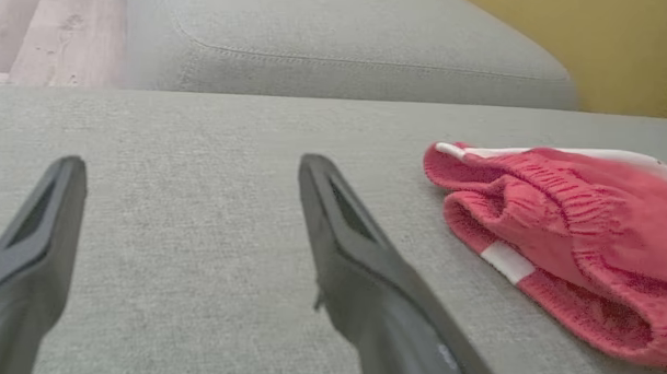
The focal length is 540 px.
Prompt: Distance from the surface at <508, 243> to the surface at <242, 141>? Answer in cm.
Response: About 14.9cm, straight-line.

Prompt: Calculate the distance from the surface at <7, 67> to the surface at <391, 164>. Answer in cm.
Response: Close to 106.7cm.

Prompt: Tell me how far into the scene the surface at <196, 19> sits, measured from the camera. Answer in cm.
Response: 61.7cm or so.

Prompt: How much further away from here is the surface at <391, 164> than the surface at <508, 243>? Answer in cm.
Response: That's about 6.6cm.

Prompt: how far away is the surface at <439, 339> from the camera in this shot
Answer in cm.
Response: Around 7.5cm.

Prompt: distance camera the surface at <549, 183>
Answer in cm.
Response: 26.7cm, roughly.

Prompt: Depth reading at the surface at <242, 141>? Answer in cm.
Response: It's roughly 32.5cm from the lens.

